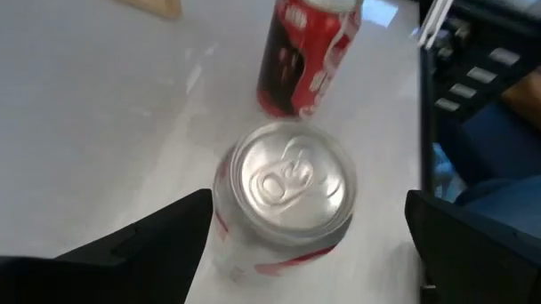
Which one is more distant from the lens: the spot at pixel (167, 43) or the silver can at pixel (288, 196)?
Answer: The spot at pixel (167, 43).
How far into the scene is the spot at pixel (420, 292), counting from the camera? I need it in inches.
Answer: Roughly 8.9 inches.
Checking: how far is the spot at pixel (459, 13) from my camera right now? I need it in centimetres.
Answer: Roughly 46.4 centimetres.
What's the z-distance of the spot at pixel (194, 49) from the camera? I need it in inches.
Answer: Roughly 12.3 inches.
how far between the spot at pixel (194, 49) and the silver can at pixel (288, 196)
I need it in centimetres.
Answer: Roughly 25.8 centimetres.
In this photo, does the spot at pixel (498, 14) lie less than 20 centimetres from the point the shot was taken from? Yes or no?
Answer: No.
